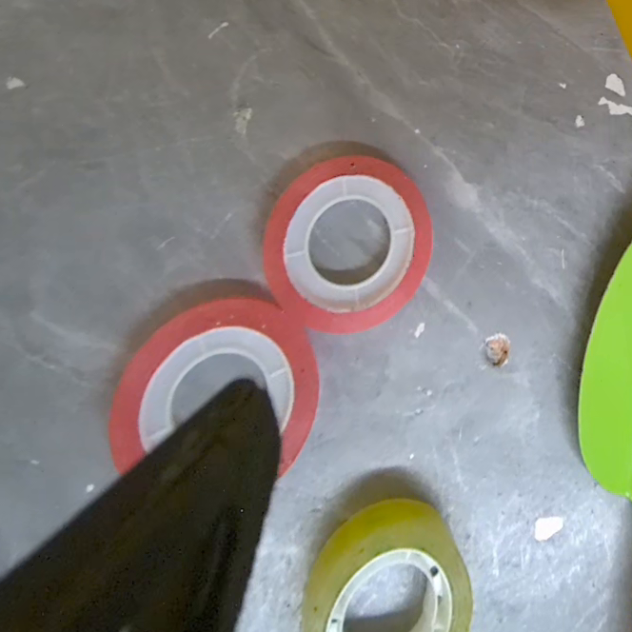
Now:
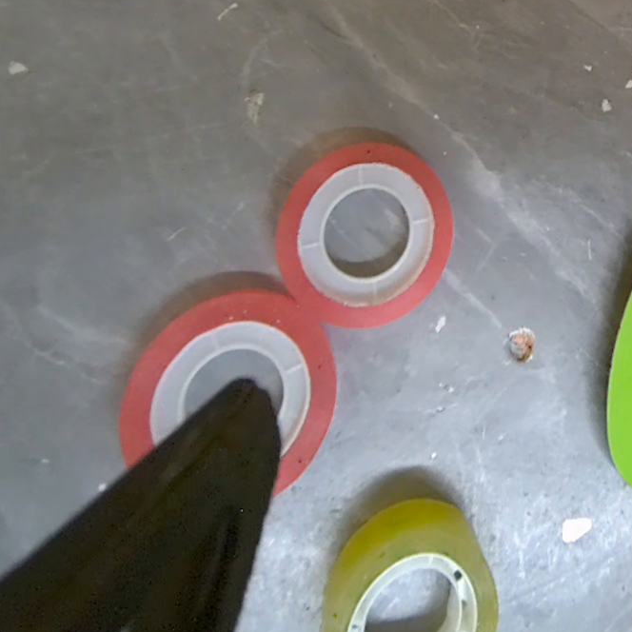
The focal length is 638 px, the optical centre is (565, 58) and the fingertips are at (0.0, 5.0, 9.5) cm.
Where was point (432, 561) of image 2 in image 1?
[409, 556]
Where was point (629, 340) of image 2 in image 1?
[600, 345]
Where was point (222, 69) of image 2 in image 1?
[212, 85]
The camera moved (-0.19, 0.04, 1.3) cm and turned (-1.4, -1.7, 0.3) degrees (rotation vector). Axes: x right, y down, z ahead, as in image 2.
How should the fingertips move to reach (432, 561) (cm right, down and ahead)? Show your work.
In image 1: (409, 556)
Lens distortion: small
With the camera's turn undone = (409, 556) rotated by (1.4, 1.7, -0.3) degrees = (434, 529)
Parallax in y = 529 - 561 = -32 px
Pixels from centre = 529 - 58 = 471 px
Depth = (focal length × move down - pixels from centre × move ahead) / parallax = (638 × 0.04 - 471 × 1.3) / (-32) = (25.52 - 612.3) / (-32) = -586.78 / (-32) = 18.3 cm
Right of the camera ≈ -3.8 cm
Down from the camera ≈ 13.6 cm
From the fingertips = (right, down, depth) - fingertips = (-3.8, 13.6, 18.3) - (0.0, 5.0, 9.5) = (-3.8, 8.6, 8.8) cm
Would closing now pinch that exact spot? no
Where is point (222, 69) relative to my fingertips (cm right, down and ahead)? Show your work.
In image 1: (212, 85)
Lens distortion: small
With the camera's turn undone = (212, 85) rotated by (1.4, 1.7, -0.3) degrees = (237, 71)
Parallax in x = 237 - 222 = 15 px
Pixels from centre = 237 - 565 = -328 px
Depth = (focal length × move right - pixels from centre × move ahead) / parallax = (638 × (-0.19) - (-328) × 1.3) / 15 = (-121.22 - (-426.4)) / 15 = 305.18 / 15 = 20.3 cm
Right of the camera = (x - centre x) × depth / focal length = (222 - 565) × 20.3 / 638 = -10.9 cm
Down from the camera = (y - centre y) × depth / focal length = (69 - 58) × 20.3 / 638 = 0.4 cm
From the fingertips = (right, down, depth) - fingertips = (-10.9, 0.4, 20.3) - (0.0, 5.0, 9.5) = (-10.9, -4.6, 10.8) cm
Would closing now pinch that exact spot? no
